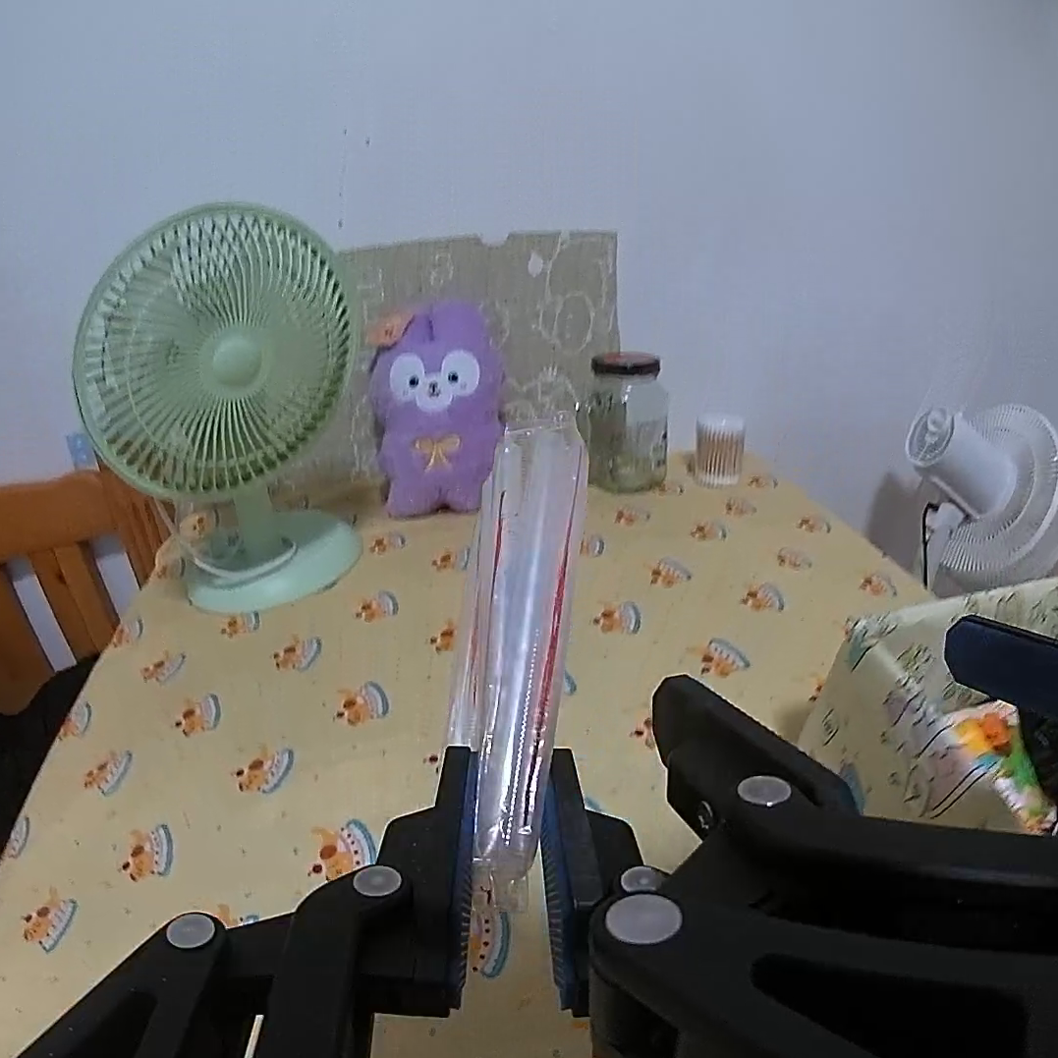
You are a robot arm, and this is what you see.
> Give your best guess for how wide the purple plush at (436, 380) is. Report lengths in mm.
About 127 mm
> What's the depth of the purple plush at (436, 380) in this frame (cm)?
About 56.7 cm
